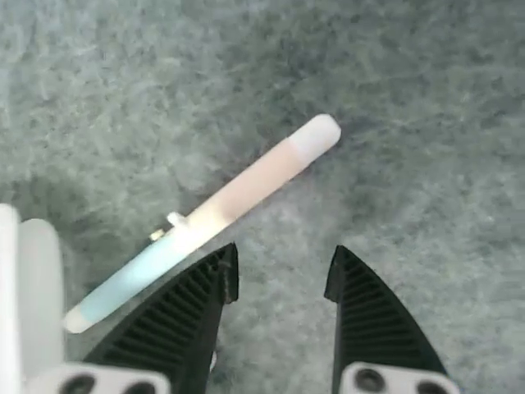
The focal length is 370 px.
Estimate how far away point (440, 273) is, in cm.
12.9
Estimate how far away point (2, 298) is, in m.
0.122
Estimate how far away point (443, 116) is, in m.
0.118
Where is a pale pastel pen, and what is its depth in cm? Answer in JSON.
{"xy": [292, 155], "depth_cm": 12.3}
